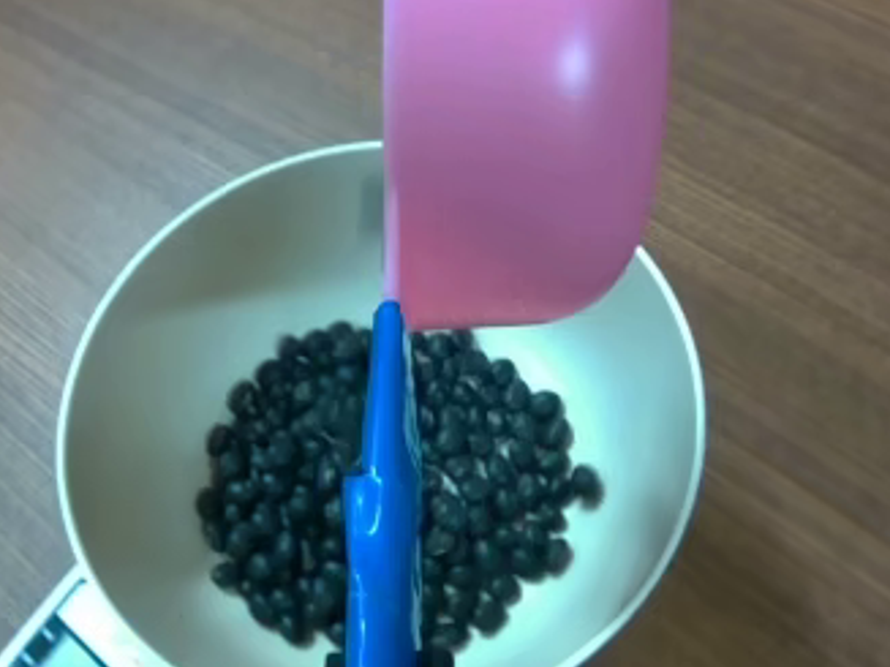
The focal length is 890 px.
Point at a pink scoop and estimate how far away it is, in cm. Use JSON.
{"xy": [529, 1], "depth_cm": 11.0}
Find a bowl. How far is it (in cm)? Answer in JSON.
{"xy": [257, 270], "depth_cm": 28.6}
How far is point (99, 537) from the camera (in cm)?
23.2
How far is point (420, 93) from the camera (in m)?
0.115
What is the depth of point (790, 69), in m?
0.382
